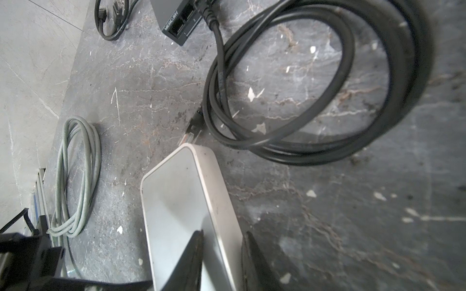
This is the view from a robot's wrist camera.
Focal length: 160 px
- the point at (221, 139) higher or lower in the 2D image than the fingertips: higher
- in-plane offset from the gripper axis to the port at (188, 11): left by 1 inch, up by 5 inches
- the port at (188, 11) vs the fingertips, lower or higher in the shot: higher
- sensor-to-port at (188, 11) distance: 6 inches
